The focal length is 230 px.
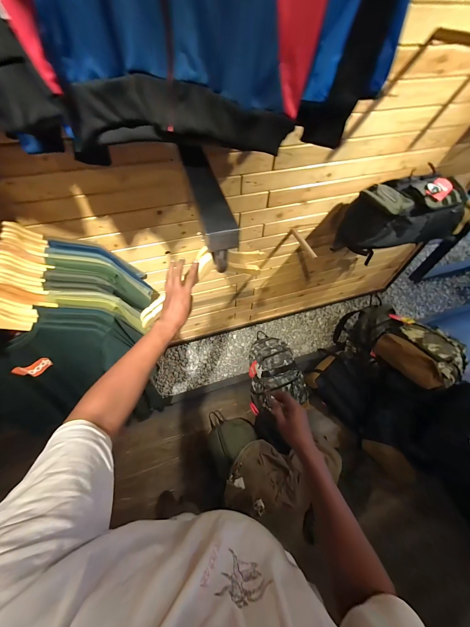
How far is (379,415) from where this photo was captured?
1219mm

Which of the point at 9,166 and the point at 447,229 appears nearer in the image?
the point at 9,166

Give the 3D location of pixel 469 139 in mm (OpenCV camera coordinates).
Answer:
(1015, -754, 994)

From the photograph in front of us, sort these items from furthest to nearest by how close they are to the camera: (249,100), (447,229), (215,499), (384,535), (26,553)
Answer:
(384,535) → (215,499) → (447,229) → (249,100) → (26,553)

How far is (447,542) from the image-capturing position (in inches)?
44.51

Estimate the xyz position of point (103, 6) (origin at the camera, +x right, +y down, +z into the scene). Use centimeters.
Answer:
(-18.3, -42.9, 32.1)

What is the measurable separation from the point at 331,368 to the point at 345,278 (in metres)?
0.62

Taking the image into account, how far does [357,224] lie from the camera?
100.4 centimetres

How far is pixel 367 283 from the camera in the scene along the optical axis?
5.515 ft

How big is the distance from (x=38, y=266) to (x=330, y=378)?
1.50m

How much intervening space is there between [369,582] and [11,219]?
116.4 centimetres

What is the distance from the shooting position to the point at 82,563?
0.733 feet

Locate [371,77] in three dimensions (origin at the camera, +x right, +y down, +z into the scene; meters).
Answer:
(0.242, -0.418, 0.408)

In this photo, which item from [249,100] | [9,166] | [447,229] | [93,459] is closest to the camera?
[93,459]

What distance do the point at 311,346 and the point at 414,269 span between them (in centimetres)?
122.1

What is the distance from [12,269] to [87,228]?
0.892 ft

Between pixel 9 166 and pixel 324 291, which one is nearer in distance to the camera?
pixel 9 166

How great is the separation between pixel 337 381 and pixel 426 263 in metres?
1.31

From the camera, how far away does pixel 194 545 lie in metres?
0.31

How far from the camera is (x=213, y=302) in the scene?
1334 millimetres

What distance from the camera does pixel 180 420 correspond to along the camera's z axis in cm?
139.0

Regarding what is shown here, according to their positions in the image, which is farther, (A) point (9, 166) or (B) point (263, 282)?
(B) point (263, 282)

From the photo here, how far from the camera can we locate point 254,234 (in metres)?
1.04
